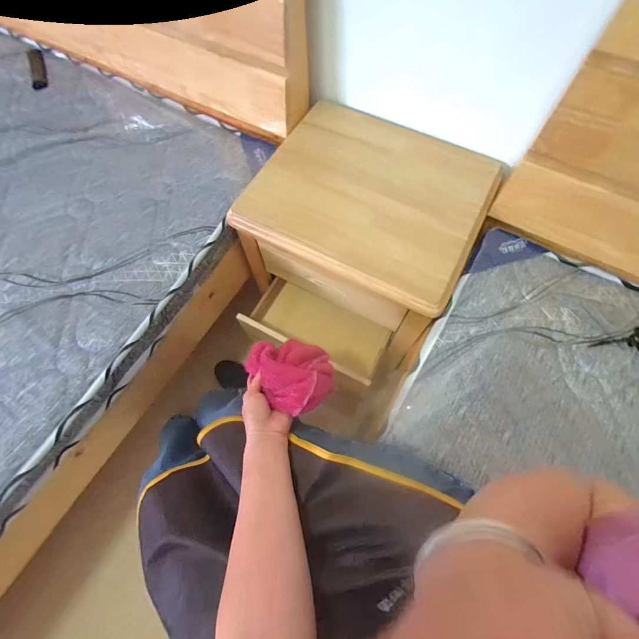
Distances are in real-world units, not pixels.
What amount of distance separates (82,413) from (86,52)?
2.925 feet

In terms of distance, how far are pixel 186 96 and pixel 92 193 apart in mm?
311

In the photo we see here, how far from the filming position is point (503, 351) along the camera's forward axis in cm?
56.4

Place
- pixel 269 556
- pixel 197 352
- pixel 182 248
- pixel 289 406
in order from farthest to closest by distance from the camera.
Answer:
pixel 197 352 → pixel 182 248 → pixel 289 406 → pixel 269 556

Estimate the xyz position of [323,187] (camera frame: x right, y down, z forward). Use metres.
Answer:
(0.009, -0.266, 0.666)

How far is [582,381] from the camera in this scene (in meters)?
0.547

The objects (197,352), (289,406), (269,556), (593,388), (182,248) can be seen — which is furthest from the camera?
(197,352)

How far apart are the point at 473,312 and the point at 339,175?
1.223 ft

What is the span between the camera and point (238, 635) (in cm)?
27.9

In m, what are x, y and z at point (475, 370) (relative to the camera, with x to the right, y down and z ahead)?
(0.262, 0.086, 0.554)

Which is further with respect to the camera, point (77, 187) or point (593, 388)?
point (77, 187)

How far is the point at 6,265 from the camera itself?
0.641m

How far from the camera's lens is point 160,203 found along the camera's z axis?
705 millimetres

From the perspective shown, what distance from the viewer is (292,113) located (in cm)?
69.8

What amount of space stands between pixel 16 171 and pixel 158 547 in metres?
0.849

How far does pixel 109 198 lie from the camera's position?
0.714m

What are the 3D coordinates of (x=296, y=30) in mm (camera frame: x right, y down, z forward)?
(-42, -528, 603)

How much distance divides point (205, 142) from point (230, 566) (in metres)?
0.812

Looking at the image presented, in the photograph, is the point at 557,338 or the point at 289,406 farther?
the point at 557,338

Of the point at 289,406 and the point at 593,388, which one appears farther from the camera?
the point at 593,388

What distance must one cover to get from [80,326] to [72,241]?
0.633ft

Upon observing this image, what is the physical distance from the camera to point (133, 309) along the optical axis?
60.1 centimetres

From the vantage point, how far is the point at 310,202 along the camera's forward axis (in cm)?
65.8
